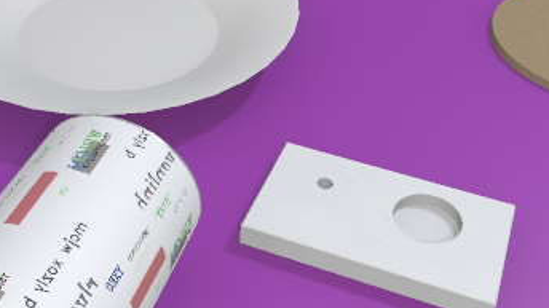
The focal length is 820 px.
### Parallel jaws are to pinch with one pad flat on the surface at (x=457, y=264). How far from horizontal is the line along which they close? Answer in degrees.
~90°

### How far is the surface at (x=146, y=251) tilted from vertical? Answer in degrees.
~27°

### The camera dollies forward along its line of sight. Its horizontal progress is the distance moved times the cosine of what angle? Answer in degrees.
~41°

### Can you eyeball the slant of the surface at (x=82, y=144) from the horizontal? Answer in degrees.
~8°

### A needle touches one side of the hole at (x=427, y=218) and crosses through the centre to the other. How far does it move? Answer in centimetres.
~2.3 centimetres

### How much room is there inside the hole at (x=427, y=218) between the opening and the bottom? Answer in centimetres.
~0.5 centimetres

